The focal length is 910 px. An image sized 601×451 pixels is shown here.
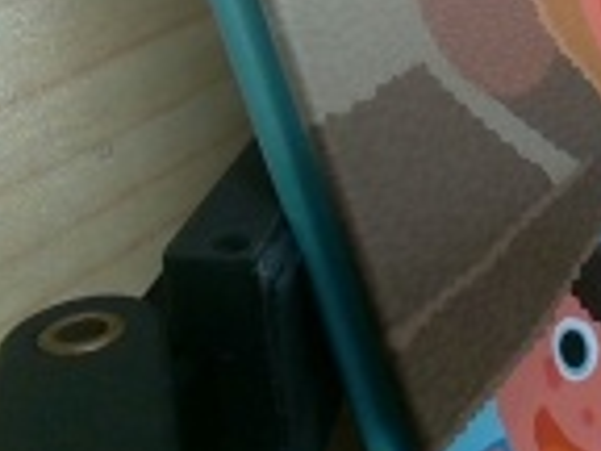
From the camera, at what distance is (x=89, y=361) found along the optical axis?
0.07 m

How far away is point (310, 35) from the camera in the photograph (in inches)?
2.66

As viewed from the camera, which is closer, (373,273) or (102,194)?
(373,273)

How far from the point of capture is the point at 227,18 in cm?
6.9

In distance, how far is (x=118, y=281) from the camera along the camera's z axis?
106 millimetres

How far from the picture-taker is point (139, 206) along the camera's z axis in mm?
107

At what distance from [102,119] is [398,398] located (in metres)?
0.05

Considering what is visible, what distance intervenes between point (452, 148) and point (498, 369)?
18 mm

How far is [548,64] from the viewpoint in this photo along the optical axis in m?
0.08

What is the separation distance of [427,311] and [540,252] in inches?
0.48

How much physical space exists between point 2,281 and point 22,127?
0.62 inches

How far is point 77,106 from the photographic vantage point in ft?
0.34

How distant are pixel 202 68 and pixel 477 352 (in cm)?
5.4

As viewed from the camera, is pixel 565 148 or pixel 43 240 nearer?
pixel 565 148

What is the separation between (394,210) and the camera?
0.226 ft

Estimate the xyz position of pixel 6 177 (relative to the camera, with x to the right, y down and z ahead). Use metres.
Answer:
(-0.029, -0.005, 0.102)

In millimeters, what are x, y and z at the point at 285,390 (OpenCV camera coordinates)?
(-1, 13, 73)

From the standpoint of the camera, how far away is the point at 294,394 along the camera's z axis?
7.4 centimetres

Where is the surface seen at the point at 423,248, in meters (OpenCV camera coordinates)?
(0.009, 0.002, 0.070)

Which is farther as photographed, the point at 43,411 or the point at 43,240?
the point at 43,240
